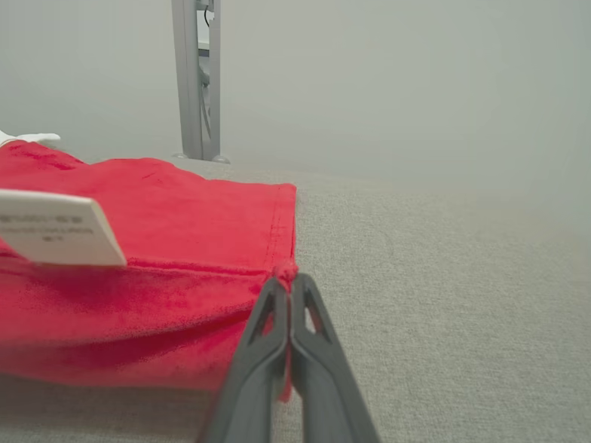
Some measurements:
> Where along the depth axis is the surface at (574, 63), counting from the camera?
60 cm.
> Looking at this photo, is the surface at (173, 10) or the surface at (561, 184) farther from where the picture was taken?
The surface at (561, 184).
> Estimate depth: the surface at (192, 229).
26 cm.
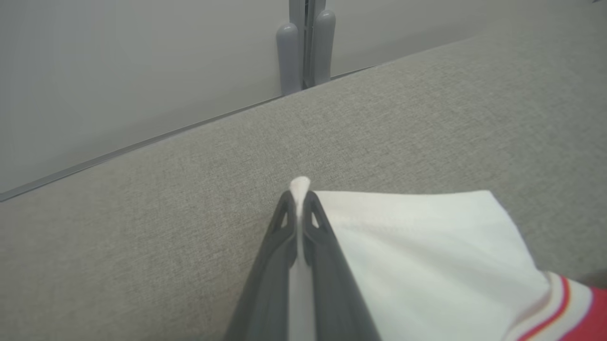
> Where along the depth axis is the surface at (533, 168), counting from the camera?
13 cm.
> Looking at this photo, is the surface at (276, 139) or the surface at (229, 209) farther from where the picture was taken?
The surface at (276, 139).
> Estimate depth: the surface at (461, 91).
16 cm.
